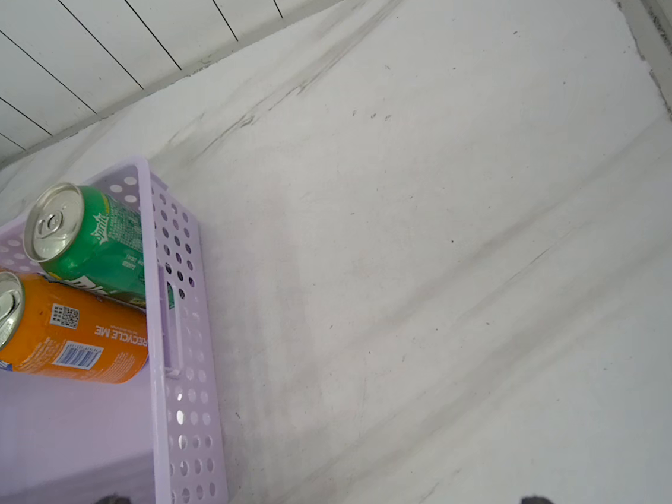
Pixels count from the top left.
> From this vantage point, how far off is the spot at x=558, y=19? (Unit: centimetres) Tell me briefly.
From where the picture was taken, the spot at x=558, y=19 is about 33.0 centimeters away.
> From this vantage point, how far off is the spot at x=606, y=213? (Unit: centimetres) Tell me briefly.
From where the picture was taken, the spot at x=606, y=213 is about 26.7 centimeters away.
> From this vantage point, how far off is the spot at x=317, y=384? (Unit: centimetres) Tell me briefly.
From where the picture was taken, the spot at x=317, y=384 is about 28.6 centimeters away.
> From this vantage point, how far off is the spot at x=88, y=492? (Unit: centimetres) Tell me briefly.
From where the picture was taken, the spot at x=88, y=492 is about 31.5 centimeters away.
